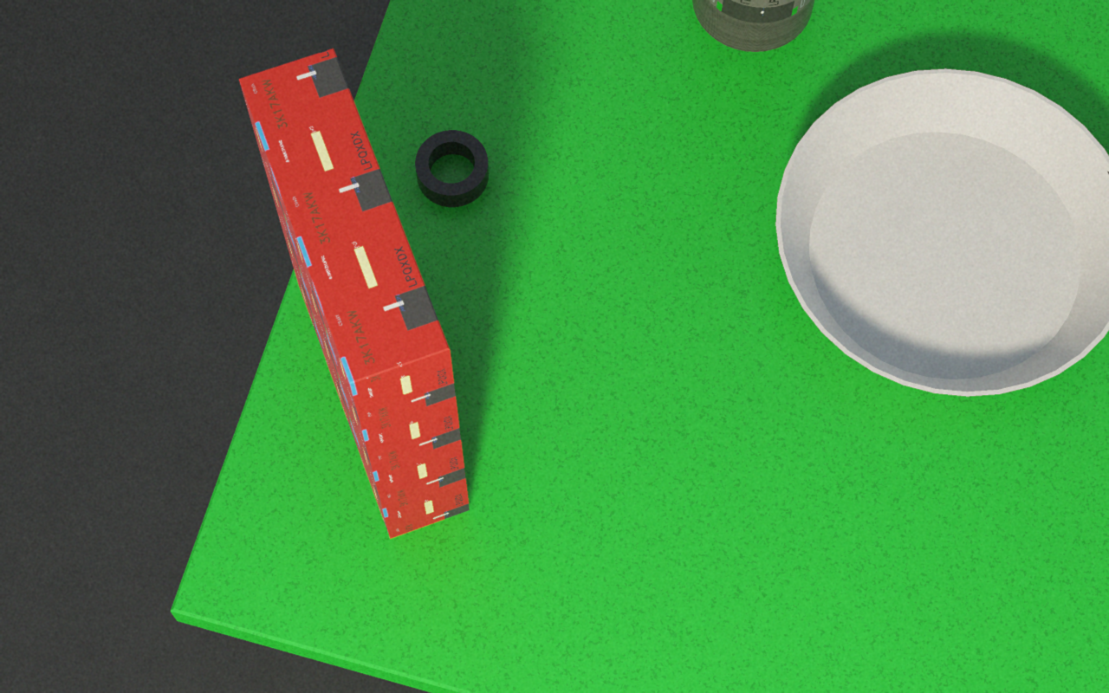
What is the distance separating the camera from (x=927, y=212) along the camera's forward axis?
138.8cm

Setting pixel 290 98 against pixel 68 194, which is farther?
pixel 68 194

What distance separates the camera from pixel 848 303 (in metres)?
1.36

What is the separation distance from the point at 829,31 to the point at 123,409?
111.3 cm

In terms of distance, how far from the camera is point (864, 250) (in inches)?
54.21

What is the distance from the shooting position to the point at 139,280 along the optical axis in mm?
2329

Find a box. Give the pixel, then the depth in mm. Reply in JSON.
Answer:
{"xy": [361, 289], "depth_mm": 1057}

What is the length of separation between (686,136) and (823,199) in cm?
10.6

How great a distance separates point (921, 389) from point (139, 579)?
1.16 m

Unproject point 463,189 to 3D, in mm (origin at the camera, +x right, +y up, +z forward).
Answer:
(-63, 108, 1377)

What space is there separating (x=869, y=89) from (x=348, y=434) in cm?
42.6

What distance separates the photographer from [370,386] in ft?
3.45

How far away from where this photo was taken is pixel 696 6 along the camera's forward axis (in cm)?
144.1

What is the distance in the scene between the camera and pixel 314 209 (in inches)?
42.31

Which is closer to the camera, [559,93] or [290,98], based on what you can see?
[290,98]

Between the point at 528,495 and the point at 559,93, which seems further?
the point at 559,93

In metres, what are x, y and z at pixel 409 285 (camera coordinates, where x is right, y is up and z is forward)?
(-0.076, 0.032, 1.058)

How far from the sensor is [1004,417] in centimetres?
133.7
